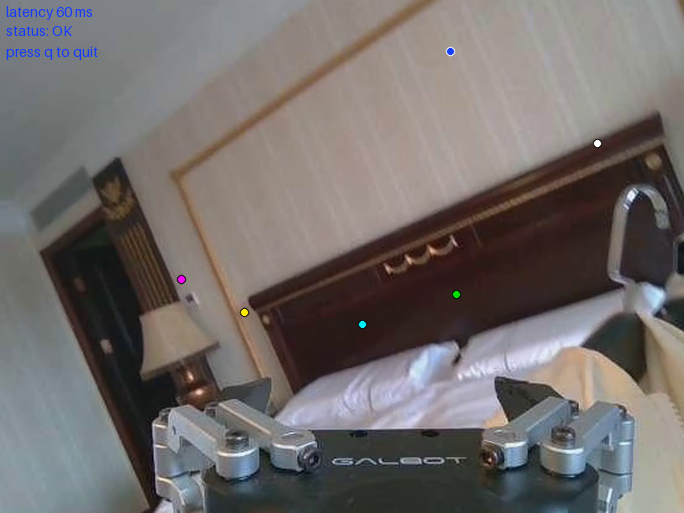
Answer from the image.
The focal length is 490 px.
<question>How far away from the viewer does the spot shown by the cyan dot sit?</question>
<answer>About 227 cm from the camera.</answer>
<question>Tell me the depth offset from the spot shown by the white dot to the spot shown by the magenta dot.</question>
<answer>Looks like 121 cm.</answer>
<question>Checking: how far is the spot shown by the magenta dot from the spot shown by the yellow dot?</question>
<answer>Looks like 49 cm.</answer>
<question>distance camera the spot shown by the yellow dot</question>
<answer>Looks like 268 cm.</answer>
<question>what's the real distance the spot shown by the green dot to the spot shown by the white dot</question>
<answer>It's about 77 cm.</answer>
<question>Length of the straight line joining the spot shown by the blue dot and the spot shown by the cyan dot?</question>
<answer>It comes to 121 cm.</answer>
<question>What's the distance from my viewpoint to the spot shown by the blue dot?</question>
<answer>Close to 192 cm.</answer>
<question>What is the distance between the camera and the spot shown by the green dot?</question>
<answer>Its depth is about 202 cm.</answer>
